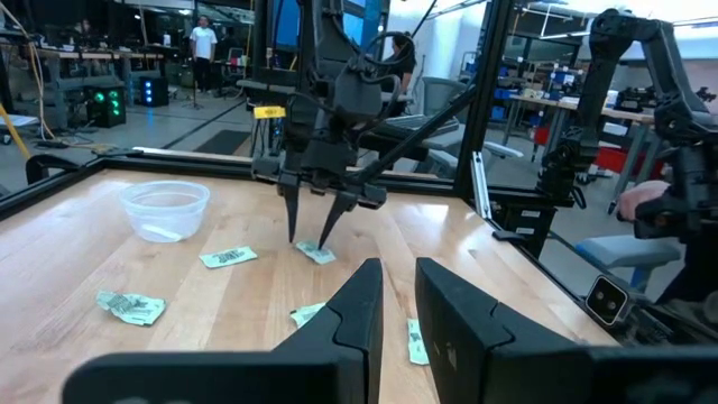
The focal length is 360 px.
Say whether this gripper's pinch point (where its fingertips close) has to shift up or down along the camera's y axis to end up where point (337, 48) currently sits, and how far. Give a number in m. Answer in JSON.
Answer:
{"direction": "up", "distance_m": 0.247}

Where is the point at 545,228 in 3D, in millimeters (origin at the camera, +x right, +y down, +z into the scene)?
(447, 54, 879)

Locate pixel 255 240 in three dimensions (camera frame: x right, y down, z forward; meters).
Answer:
(-0.149, 0.048, 0.507)

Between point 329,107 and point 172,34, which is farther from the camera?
point 172,34

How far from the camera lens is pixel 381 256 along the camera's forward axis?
1.684ft

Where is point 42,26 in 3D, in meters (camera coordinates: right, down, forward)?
(-2.948, -1.657, 3.319)

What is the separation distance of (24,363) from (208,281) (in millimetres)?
160

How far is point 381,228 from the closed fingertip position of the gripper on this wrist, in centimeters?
50.0

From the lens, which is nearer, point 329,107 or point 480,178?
point 329,107

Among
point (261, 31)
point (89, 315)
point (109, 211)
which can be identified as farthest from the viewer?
point (261, 31)

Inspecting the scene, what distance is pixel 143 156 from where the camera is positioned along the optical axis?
2.479ft

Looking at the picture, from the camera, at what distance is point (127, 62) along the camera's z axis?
13.301ft

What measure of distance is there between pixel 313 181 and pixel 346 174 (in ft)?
0.147

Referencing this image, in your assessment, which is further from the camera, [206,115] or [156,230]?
[206,115]

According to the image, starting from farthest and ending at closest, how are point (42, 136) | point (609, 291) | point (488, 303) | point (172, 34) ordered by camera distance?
point (172, 34), point (42, 136), point (609, 291), point (488, 303)

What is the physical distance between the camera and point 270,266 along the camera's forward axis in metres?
0.450

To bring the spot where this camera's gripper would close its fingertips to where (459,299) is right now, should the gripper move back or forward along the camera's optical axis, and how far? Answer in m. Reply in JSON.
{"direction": "back", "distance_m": 0.033}

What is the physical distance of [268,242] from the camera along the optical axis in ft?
1.658

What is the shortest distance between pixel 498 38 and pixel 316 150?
49.3 cm

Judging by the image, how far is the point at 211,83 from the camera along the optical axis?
448.6cm

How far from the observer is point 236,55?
441.6 centimetres

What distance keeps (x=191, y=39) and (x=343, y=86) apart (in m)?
4.681

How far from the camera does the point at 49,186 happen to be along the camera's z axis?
558mm

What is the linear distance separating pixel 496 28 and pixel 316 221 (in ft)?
1.675

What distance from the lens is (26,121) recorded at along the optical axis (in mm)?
3319

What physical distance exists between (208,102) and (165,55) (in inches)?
26.85

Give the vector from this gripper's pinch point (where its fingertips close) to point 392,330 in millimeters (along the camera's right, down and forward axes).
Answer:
(20, 107, 259)
